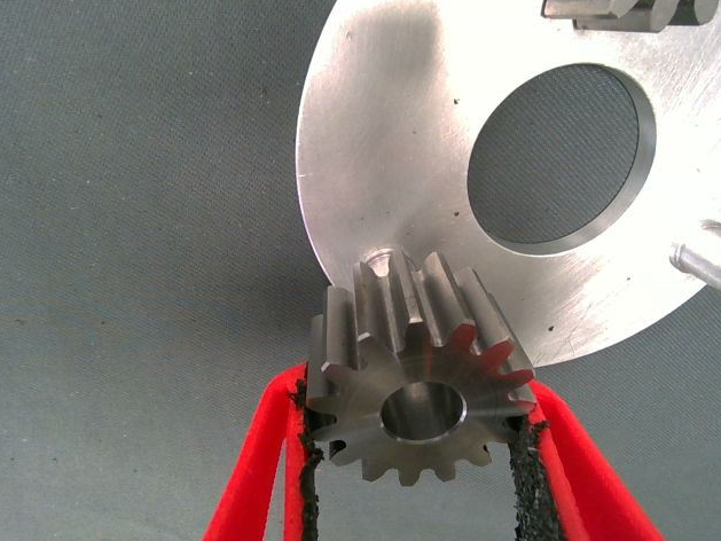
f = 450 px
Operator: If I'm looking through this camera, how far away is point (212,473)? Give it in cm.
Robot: 17.1
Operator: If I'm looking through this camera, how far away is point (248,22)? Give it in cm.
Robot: 10.0
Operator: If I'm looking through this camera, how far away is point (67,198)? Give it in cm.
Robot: 11.6
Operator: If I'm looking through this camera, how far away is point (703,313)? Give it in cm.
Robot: 15.2
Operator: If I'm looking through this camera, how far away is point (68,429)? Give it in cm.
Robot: 15.3
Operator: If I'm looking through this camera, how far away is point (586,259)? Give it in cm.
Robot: 12.9
